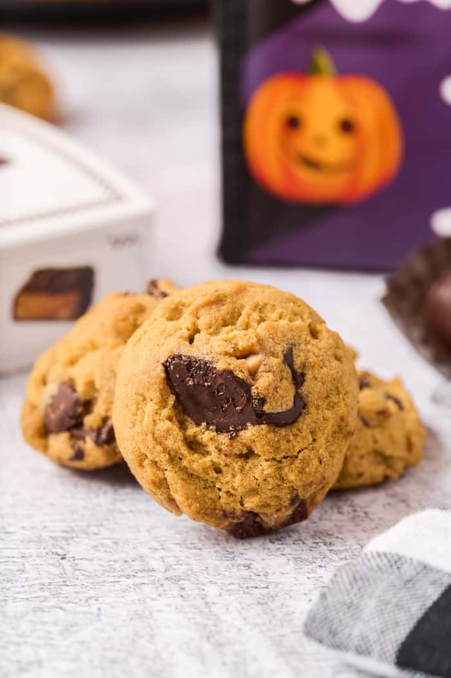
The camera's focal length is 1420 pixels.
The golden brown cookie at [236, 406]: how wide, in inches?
around 2.5 inches
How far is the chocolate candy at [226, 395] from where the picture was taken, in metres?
around 0.350 metres
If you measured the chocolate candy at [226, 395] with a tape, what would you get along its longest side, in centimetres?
around 3.3 centimetres
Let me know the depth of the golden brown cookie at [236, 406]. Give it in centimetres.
around 35.0 centimetres
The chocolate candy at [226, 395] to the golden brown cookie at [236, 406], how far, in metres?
around 0.004 metres
